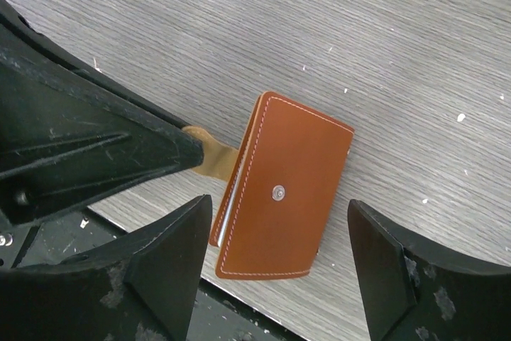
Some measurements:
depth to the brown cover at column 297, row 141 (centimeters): 17.9
